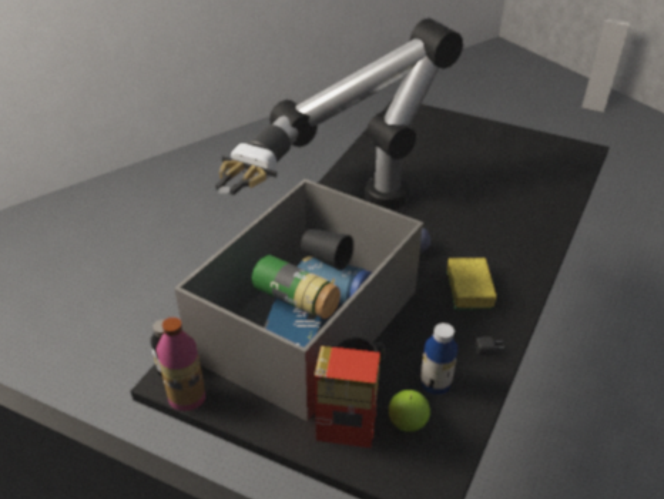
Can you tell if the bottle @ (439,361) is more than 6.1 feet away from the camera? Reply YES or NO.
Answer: NO
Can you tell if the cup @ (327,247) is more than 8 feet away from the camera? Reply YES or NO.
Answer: NO
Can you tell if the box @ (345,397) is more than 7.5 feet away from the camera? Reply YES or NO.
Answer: NO
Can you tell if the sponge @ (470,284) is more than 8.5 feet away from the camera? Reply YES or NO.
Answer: NO
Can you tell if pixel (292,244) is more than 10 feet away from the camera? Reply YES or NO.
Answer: NO
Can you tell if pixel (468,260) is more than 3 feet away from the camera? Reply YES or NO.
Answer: YES
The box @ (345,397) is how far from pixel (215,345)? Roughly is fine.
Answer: 1 foot
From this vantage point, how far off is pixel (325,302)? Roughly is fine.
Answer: 4 feet
